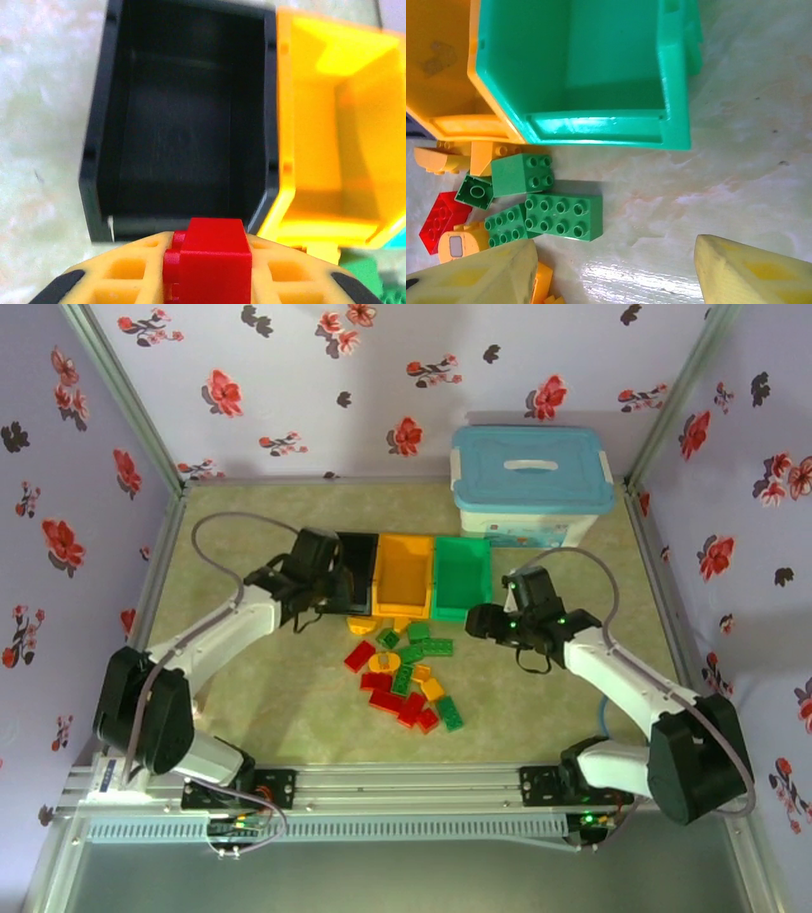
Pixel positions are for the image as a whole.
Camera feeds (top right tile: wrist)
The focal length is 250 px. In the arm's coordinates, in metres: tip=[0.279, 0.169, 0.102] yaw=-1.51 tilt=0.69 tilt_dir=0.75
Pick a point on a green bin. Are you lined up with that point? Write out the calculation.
Green bin: at (597, 122)
Where the gripper would land if it went straight down: (675, 212)
Gap right in the image ≈ -0.033 m
Gap up in the image ≈ 0.060 m
Image right, in the arm's axes = (cos(yaw), sin(yaw)) = (cos(-1.51), sin(-1.51)) = (0.061, -0.998)
Image up, in the arm's axes = (-sin(yaw), cos(yaw)) = (0.998, 0.061)
Move = gap right × image right + gap up × image up = -0.033 × (0.061, -0.998) + 0.060 × (0.998, 0.061) = (0.058, 0.037) m
Goal = tip + move = (0.279, 0.169) + (0.058, 0.037) = (0.337, 0.206) m
Length of the move = √(0.058² + 0.037²) = 0.069 m
Lined up (within 0.02 m)? 0.069 ≥ 0.02, so no
